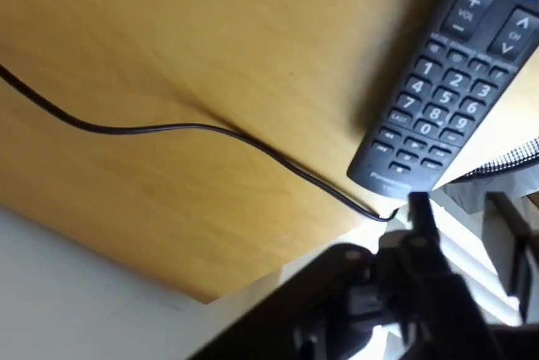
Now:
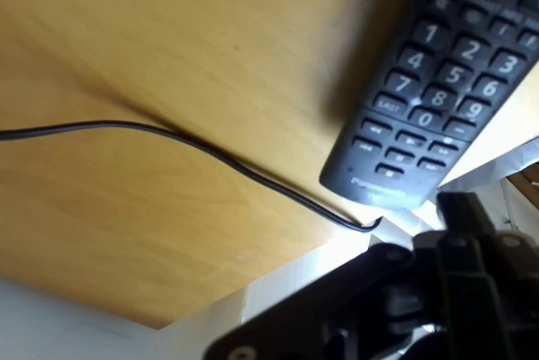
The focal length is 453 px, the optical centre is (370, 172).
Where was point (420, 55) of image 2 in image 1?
[421, 82]
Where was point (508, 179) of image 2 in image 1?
[529, 198]
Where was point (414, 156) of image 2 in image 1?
[418, 157]
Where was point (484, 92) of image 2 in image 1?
[468, 110]
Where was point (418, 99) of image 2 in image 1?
[420, 114]
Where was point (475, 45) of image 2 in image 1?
[459, 77]
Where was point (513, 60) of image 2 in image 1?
[487, 88]
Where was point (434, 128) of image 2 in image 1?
[433, 135]
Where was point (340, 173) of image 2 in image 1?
[362, 168]
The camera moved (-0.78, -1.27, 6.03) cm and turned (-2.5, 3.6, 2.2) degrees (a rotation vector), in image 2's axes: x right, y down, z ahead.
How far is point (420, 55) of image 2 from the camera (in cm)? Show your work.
Same point in image 1: (421, 82)
Lens distortion: small
Corrected for the turn = (421, 82) rotated by (2.5, -3.6, -2.2) degrees = (389, 60)
Parallax in x = 389 - 420 = -31 px
Pixels from centre = 389 - 370 = 19 px
Depth = (focal length * move right - pixels from centre * move ahead) / parallax = (453 * (-0.78) - 19 * 6.03) / (-31) = (-353.34 - 114.57) / (-31) = -467.91 / (-31) = 15.1 cm
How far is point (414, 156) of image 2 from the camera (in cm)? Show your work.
Same point in image 1: (418, 157)
Lens distortion: small
Corrected for the turn = (418, 157) rotated by (2.5, -3.6, -2.2) degrees = (388, 136)
Parallax in x = 388 - 414 = -26 px
Pixels from centre = 388 - 370 = 18 px
Depth = (focal length * move right - pixels from centre * move ahead) / parallax = (453 * (-0.78) - 18 * 6.03) / (-26) = (-353.34 - 108.54) / (-26) = -461.88 / (-26) = 17.8 cm
